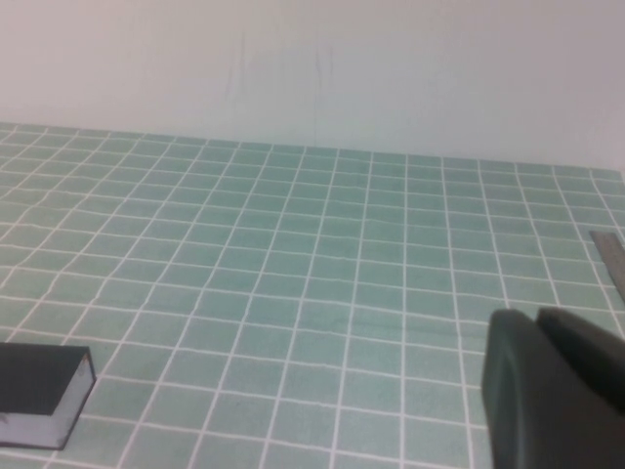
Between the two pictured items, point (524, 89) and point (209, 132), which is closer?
point (524, 89)

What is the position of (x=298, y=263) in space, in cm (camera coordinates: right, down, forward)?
(-1.3, 1.7, 62.8)

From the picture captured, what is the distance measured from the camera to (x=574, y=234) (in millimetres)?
687

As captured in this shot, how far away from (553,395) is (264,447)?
38.5 cm

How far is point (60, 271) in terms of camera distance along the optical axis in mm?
605

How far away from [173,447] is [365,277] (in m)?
0.263

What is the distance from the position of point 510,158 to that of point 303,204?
31.4 cm

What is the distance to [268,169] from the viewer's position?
0.812m

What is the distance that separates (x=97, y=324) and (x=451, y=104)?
535 mm

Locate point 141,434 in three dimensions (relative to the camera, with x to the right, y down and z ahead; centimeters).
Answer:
(-12.5, 13.8, 44.0)

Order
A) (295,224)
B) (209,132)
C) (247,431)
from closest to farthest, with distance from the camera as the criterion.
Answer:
(247,431), (295,224), (209,132)

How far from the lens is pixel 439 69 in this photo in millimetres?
778

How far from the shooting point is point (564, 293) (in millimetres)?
594

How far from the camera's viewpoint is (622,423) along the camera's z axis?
0.066 m

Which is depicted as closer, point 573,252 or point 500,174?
point 573,252

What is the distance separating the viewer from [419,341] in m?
0.532

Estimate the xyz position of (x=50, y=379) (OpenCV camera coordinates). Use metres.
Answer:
(-0.186, 0.095, 0.429)

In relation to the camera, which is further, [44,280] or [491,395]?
[44,280]

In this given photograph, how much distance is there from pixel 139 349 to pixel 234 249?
0.170m

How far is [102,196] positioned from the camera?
73.5cm

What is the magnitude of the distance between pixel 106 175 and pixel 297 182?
0.250m

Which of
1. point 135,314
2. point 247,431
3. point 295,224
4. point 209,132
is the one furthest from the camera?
point 209,132

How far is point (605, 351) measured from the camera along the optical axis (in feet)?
0.306
